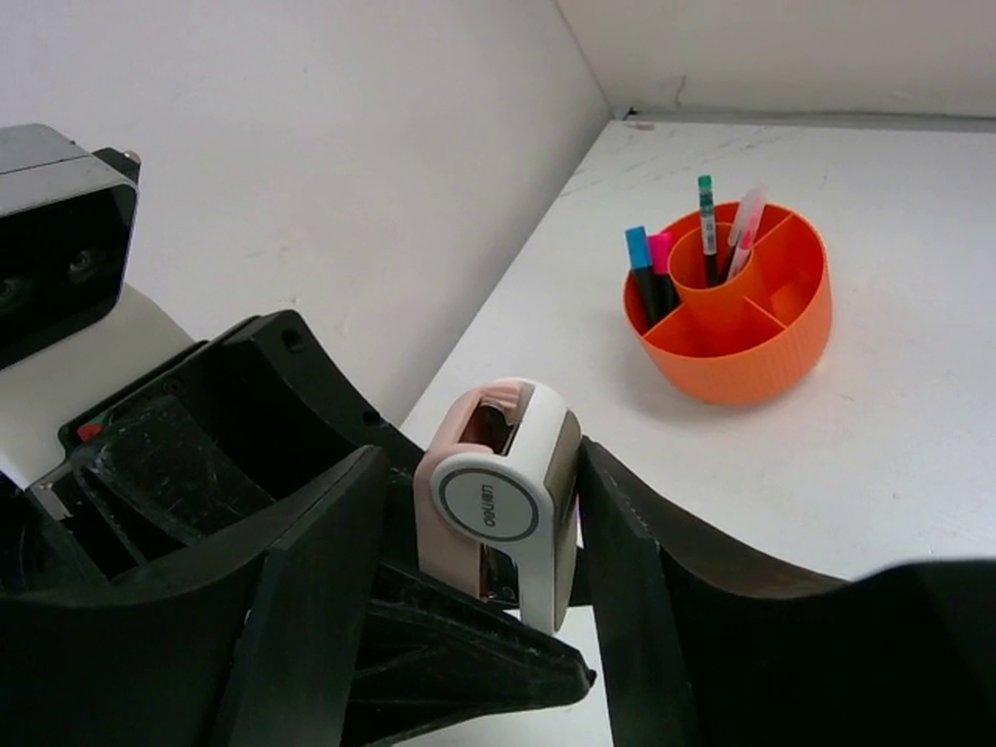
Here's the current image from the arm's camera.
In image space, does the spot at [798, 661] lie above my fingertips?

No

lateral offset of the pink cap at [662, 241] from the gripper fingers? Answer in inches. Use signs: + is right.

5

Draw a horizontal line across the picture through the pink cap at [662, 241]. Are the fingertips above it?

No

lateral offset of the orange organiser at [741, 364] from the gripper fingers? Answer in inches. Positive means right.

7

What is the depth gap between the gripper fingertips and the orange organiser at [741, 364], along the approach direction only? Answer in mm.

203

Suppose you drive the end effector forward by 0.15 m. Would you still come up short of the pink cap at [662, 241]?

Yes

